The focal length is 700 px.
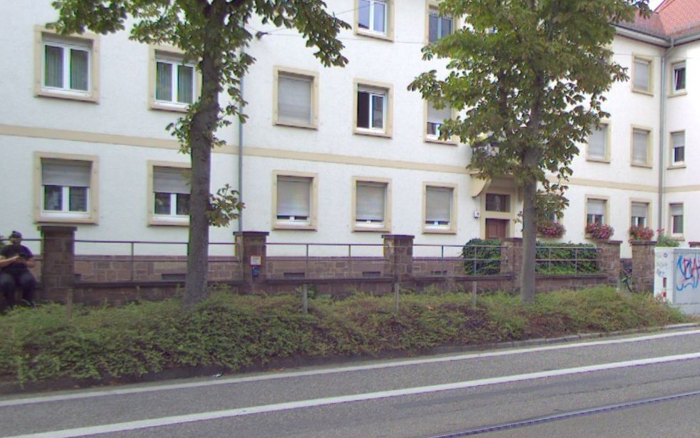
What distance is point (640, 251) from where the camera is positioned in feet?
67.3

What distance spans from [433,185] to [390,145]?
222cm

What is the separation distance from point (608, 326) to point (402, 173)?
11.7 meters

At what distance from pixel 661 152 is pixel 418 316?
77.9 ft

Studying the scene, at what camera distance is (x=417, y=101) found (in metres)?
23.9

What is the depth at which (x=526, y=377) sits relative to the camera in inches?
308

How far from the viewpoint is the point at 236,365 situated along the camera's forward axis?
29.0ft

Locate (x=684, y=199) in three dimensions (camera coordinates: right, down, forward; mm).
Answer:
(14265, -783, 29202)

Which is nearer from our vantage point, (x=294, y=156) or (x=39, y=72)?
(x=39, y=72)

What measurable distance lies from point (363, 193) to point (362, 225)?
3.29 feet

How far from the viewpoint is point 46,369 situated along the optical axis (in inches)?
311

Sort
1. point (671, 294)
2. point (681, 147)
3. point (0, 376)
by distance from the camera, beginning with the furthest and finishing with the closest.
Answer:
point (681, 147) → point (671, 294) → point (0, 376)

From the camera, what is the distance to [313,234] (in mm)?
21842

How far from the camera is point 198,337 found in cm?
881

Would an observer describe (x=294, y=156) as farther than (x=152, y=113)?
Yes

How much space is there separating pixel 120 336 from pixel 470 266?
13.7 metres

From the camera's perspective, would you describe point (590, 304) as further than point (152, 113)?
No

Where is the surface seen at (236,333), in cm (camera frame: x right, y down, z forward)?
(-146, 142, 913)

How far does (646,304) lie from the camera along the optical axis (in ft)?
47.6

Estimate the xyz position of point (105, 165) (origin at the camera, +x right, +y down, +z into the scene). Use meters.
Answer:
(-6.34, -1.33, 18.84)

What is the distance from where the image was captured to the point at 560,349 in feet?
32.7

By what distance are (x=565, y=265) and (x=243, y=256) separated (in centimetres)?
971

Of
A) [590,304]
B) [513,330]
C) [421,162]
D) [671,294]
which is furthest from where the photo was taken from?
[421,162]
